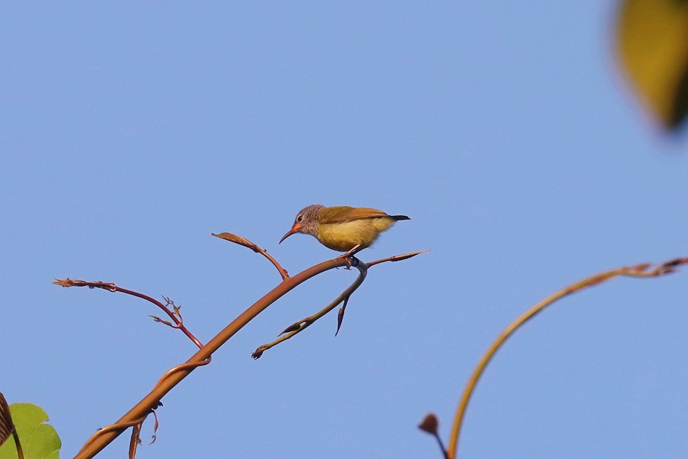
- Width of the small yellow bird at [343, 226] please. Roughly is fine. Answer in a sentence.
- Edge to edge, the small yellow bird at [343, 226] spans 4 centimeters.
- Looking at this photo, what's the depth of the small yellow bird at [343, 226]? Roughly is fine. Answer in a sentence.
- By my estimate, the small yellow bird at [343, 226] is 80 centimeters from the camera.
